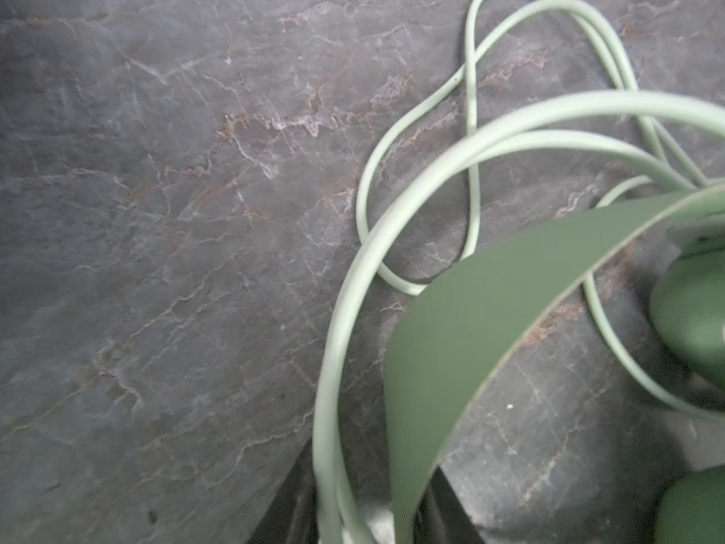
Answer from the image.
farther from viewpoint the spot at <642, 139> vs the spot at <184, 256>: The spot at <642, 139>
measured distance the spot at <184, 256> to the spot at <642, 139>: 0.231 m
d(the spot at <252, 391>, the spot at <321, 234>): 0.059 m
